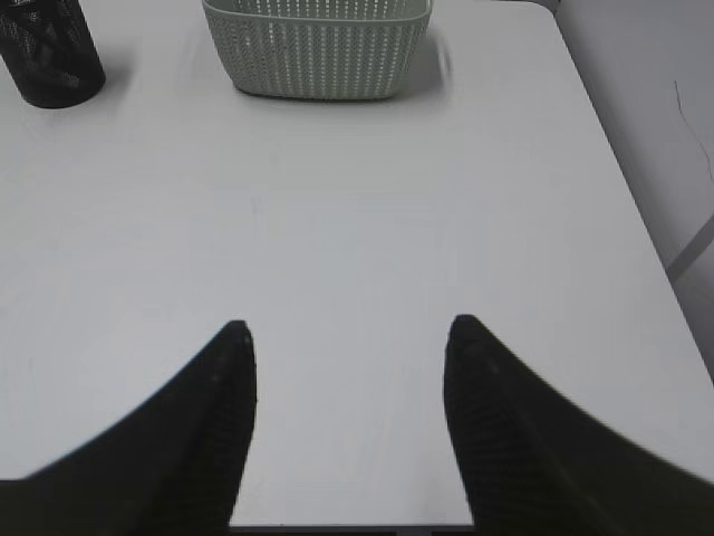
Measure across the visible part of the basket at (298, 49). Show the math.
Actual span ≈ 16.9 cm
Edges: (218, 49), (414, 49)
Apparent span = 414 − 218 = 196 px
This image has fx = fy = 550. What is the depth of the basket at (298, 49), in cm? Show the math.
Depth = focal length × actual span / apparent span = 550 × 16.9 / 196 = 47.4 cm
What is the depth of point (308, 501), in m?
0.301
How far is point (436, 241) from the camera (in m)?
0.415
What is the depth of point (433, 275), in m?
0.397
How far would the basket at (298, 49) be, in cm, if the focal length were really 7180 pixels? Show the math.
Depth = focal length × actual span / apparent span = 7180 × 16.9 / 196 = 619.1 cm
